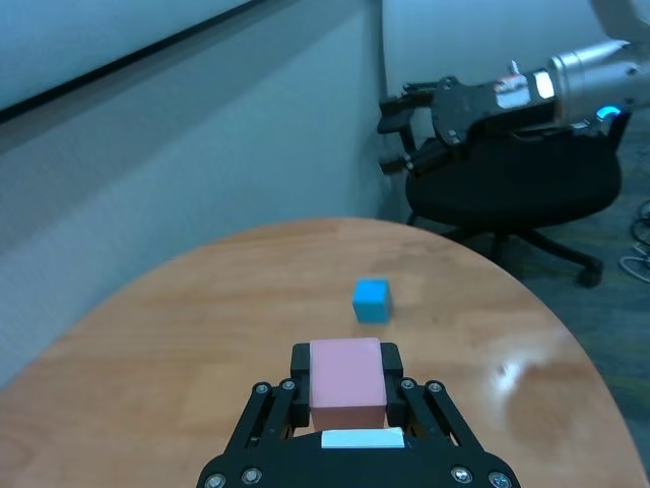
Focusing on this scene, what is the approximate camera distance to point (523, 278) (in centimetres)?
134.7

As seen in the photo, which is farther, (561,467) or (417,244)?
(417,244)

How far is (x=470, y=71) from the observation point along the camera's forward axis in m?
1.188

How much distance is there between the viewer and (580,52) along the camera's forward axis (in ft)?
1.021

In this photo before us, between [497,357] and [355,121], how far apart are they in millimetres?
993

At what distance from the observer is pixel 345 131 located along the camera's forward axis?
44.87 inches

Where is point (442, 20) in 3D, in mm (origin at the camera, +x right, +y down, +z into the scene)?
(348, -648, 1127)

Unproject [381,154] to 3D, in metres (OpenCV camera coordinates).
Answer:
(0.212, -0.327, 1.386)

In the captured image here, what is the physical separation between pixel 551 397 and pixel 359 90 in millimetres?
1077

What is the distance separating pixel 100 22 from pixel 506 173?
997 mm

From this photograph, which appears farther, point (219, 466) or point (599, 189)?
point (599, 189)

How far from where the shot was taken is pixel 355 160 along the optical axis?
120.9cm

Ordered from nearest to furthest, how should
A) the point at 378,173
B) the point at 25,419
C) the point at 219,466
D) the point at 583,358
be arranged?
the point at 219,466, the point at 583,358, the point at 25,419, the point at 378,173

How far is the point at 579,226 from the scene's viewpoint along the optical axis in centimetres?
147.0

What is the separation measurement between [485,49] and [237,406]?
47.09 inches

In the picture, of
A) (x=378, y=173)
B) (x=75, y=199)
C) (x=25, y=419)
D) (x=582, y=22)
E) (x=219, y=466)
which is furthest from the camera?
(x=378, y=173)

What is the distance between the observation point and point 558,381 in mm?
292

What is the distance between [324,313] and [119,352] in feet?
0.786

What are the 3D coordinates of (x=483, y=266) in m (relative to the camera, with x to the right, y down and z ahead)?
(0.165, 0.019, 0.400)

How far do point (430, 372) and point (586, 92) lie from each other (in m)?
0.252

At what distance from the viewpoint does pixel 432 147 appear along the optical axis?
0.344 metres

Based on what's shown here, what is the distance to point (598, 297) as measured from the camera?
121.3 cm
